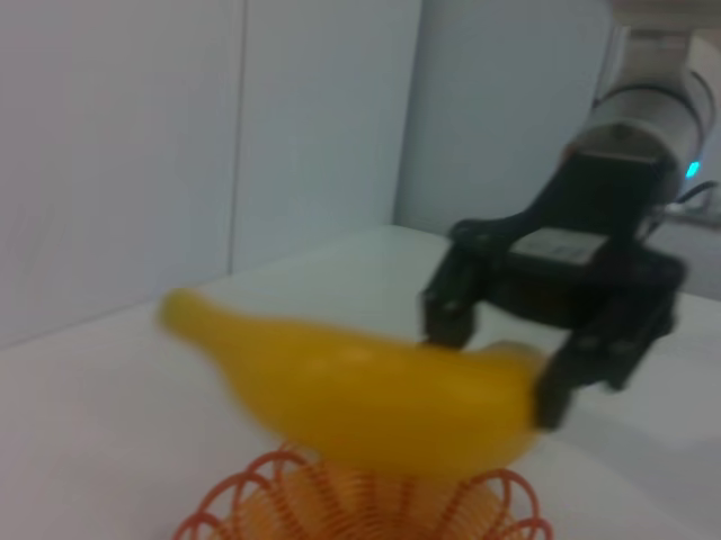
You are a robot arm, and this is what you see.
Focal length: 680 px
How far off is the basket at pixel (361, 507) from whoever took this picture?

~351 millimeters

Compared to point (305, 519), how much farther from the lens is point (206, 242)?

~324 millimeters

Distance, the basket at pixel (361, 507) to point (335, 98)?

~565 millimeters

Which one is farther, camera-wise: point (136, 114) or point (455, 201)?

point (455, 201)

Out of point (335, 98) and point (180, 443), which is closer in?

point (180, 443)

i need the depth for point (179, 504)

~352 millimeters

